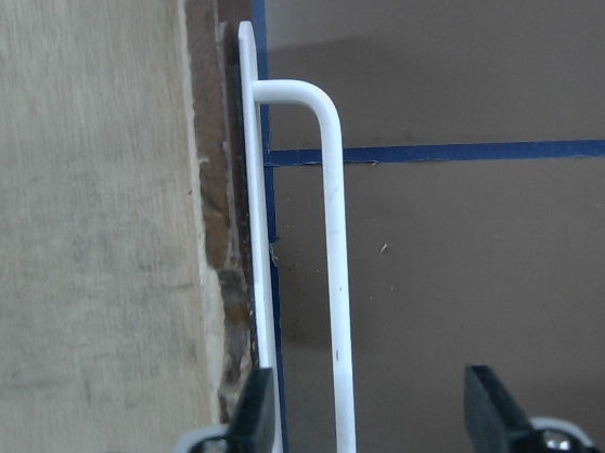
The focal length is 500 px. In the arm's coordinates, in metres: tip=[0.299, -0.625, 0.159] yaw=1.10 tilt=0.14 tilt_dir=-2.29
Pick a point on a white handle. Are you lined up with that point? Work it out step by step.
White handle: pixel (257, 92)
Spot straight below the gripper: (385, 284)
Error right in the image ≈ -0.038 m
Error up in the image ≈ 0.099 m
Image right, in the arm's axes = (cos(yaw), sin(yaw)) = (cos(1.10), sin(1.10)) = (0.454, 0.891)
Image up, in the arm's axes = (-sin(yaw), cos(yaw)) = (-0.891, 0.454)
Move = error right * image right + error up * image up = -0.038 * (0.454, 0.891) + 0.099 * (-0.891, 0.454) = (-0.105, 0.011) m
Goal = tip + move = (0.299, -0.625) + (-0.105, 0.011) = (0.194, -0.614) m
Distance to move = sqrt((-0.105)^2 + 0.011^2) = 0.106 m
Lined up (within 0.02 m)? 0.106 >= 0.02, so no
